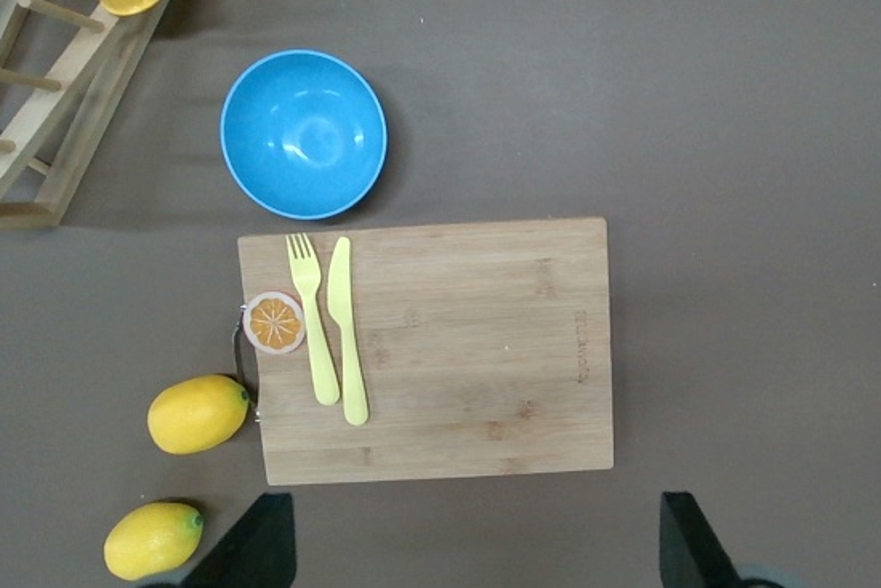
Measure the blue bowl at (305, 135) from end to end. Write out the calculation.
Physical size ≈ 13.4 cm
Opposite edges: (304, 50), (304, 218)
Apparent size = 218 − 50 = 168 px
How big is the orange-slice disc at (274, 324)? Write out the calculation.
Physical size ≈ 5.6 cm
Opposite edges: (274, 292), (274, 353)
Apparent size = 353 − 292 = 61 px
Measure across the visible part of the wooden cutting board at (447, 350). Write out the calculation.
Physical size ≈ 32.1 cm
Opposite edges: (258, 359), (609, 344)
Apparent size = √((609 − 258)² + (359 − 344)²) = 351 px
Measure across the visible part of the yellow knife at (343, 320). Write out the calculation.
Physical size ≈ 16.9 cm
Opposite edges: (335, 243), (355, 425)
Apparent size = √((355 − 335)² + (425 − 243)²) = 183 px
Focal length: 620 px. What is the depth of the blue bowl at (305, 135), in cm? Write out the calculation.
Distance = focal length × physical size ÷ apparent size = 620 × 13.4 ÷ 168 = 49.5 cm
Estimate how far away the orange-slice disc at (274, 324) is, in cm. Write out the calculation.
Distance = focal length × physical size ÷ apparent size = 620 × 5.6 ÷ 61 = 56.9 cm
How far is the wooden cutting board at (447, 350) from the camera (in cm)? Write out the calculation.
Distance = focal length × physical size ÷ apparent size = 620 × 32.1 ÷ 351 = 56.7 cm
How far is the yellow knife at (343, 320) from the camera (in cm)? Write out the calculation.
Distance = focal length × physical size ÷ apparent size = 620 × 16.9 ÷ 183 = 57.3 cm
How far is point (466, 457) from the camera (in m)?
0.58
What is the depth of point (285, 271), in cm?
55.2
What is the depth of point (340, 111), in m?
0.53
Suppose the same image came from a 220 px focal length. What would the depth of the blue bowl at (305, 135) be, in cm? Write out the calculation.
Distance = focal length × physical size ÷ apparent size = 220 × 13.4 ÷ 168 = 17.5 cm
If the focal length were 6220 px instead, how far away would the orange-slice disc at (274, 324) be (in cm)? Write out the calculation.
Distance = focal length × physical size ÷ apparent size = 6220 × 5.6 ÷ 61 = 571.0 cm
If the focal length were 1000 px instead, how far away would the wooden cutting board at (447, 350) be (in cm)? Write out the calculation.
Distance = focal length × physical size ÷ apparent size = 1000 × 32.1 ÷ 351 = 91.5 cm
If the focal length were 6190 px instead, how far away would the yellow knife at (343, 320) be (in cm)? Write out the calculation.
Distance = focal length × physical size ÷ apparent size = 6190 × 16.9 ÷ 183 = 571.6 cm
